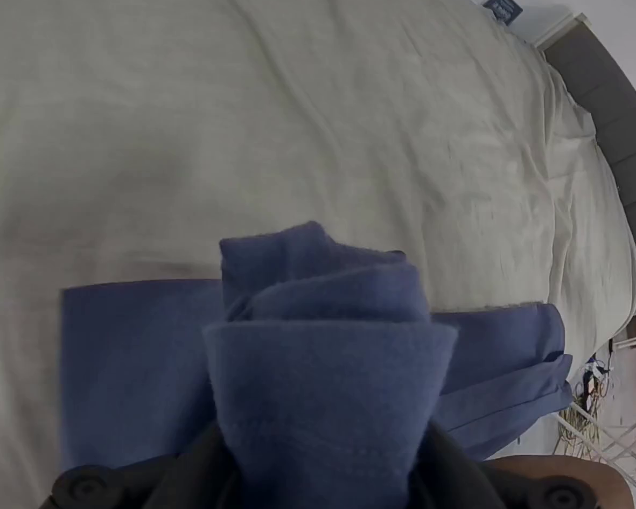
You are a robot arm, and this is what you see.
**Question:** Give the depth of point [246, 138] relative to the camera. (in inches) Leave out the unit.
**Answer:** 9.3

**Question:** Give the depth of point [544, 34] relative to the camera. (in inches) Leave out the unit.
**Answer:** 16.3

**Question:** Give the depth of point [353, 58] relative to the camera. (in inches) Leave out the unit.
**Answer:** 11.4

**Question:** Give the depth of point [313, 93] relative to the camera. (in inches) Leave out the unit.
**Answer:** 10.4

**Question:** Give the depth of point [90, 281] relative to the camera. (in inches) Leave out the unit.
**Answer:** 7.6

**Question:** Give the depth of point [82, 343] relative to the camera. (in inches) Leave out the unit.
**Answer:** 6.9

